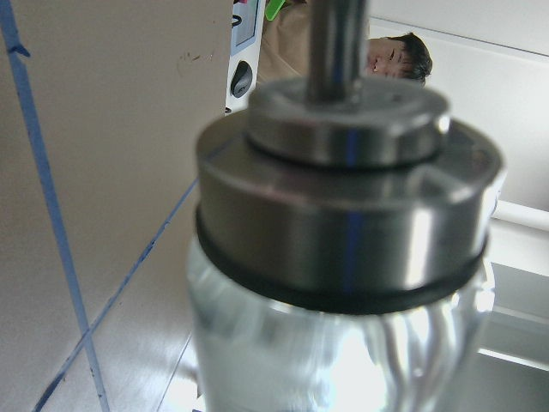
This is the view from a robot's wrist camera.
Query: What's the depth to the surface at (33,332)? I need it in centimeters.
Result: Its depth is about 28.6 cm.
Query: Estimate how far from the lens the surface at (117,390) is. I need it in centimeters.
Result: The camera is 48.5 cm from the surface at (117,390).
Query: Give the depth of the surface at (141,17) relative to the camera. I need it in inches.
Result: 12.8 in, roughly.
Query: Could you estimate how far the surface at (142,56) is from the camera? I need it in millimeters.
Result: 342 mm from the camera.
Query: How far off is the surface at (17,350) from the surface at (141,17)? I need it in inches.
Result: The distance is about 10.6 in.
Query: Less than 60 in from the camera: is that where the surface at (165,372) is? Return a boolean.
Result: true
